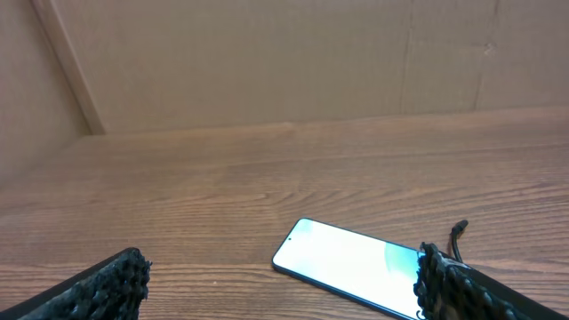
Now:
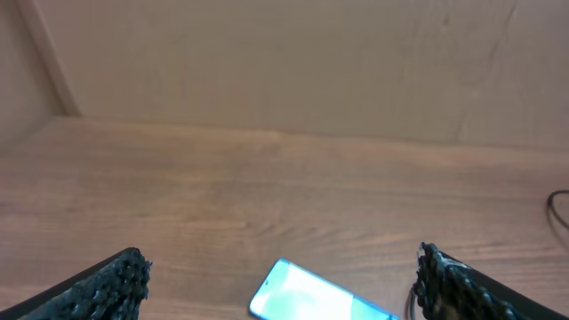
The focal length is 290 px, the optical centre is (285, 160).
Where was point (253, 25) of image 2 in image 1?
[256, 17]
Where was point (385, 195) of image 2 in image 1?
[408, 157]
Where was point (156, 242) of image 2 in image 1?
[175, 218]
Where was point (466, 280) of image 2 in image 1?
on the gripper
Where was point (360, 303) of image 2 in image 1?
[394, 246]
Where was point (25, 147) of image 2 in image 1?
[55, 160]
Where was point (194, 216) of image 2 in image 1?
[212, 194]
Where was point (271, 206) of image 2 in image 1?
[290, 178]
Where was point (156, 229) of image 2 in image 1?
[174, 208]
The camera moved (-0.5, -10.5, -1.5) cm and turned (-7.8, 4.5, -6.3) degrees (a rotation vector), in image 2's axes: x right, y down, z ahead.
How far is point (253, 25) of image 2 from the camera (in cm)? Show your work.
Same point in image 1: (256, 17)
Lens distortion: small
With the camera's turn undone = (256, 17) rotated by (7.8, -4.5, 6.3) degrees = (249, -42)
Disparity in y = -42 - 25 = -67 px
Pixels from centre = -42 - 160 = -202 px
Depth = (focal length * move down - pixels from centre * move ahead) / disparity = (290 * (-10.5) - (-202) * (-1.5)) / (-67) = (-3045 - 303) / (-67) = -3348 / (-67) = 50.0 cm
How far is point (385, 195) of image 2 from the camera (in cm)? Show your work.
Same point in image 1: (408, 157)
Lens distortion: small
With the camera's turn undone = (408, 157) rotated by (7.8, -4.5, 6.3) degrees = (385, 130)
Disparity in y = 130 - 195 = -65 px
Pixels from centre = 130 - 160 = -30 px
Depth = (focal length * move down - pixels from centre * move ahead) / disparity = (290 * (-10.5) - (-30) * (-1.5)) / (-65) = (-3045 - 45) / (-65) = -3090 / (-65) = 47.5 cm
